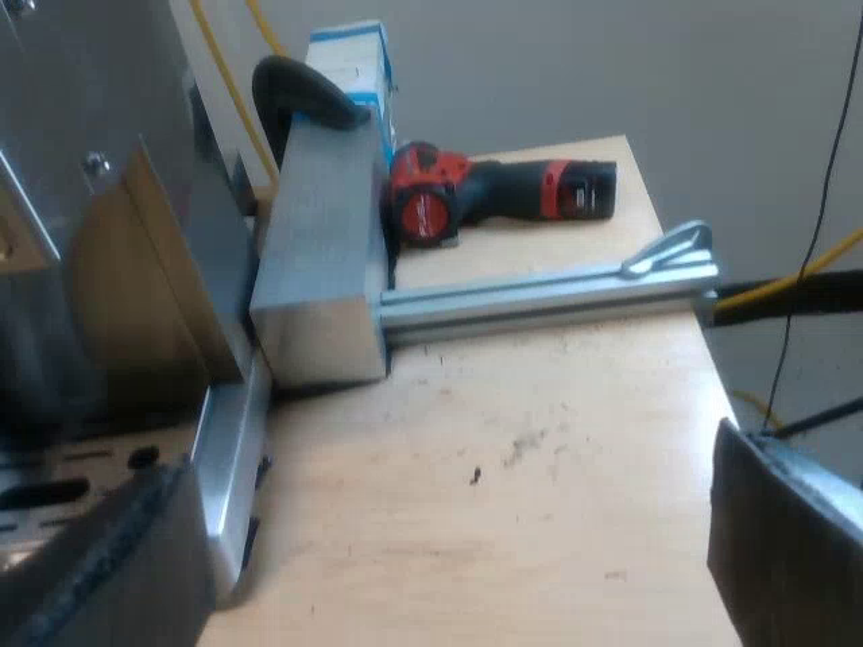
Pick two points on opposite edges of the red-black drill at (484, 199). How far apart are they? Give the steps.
True size ~ 18.6 cm
Edges: (390, 191), (613, 212)
Size in pixels = sqrt((613 - 390)**2 + (212 - 191)**2) = 224 px
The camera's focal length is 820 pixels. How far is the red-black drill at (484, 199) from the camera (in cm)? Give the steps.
Distance from the camera = focal length * true size / size in pixels = 820 * 18.6 / 224 = 68.1 cm
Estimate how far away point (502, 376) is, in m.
0.568
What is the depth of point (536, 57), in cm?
122.6
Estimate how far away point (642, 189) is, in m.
0.718
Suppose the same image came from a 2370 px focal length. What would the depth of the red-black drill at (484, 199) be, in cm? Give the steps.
Distance from the camera = focal length * true size / size in pixels = 2370 * 18.6 / 224 = 196.8 cm
